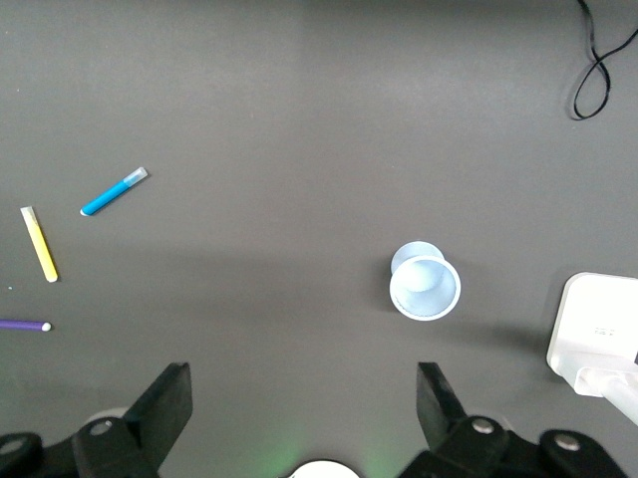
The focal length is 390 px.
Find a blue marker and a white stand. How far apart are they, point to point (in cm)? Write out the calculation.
Blue marker: pixel (138, 174), depth ≈ 60.4 cm
White stand: pixel (592, 353), depth ≈ 57.9 cm
Offset across the image ≈ 75.2 cm
Depth offset = 60.4 − 57.9 = 2.5 cm
Total distance = √(offset across the image² + depth offset²) = √(75.2² + 2.5²) = 75.2 cm
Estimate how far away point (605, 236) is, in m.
0.556
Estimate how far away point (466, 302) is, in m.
0.600
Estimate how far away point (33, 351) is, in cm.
70.4
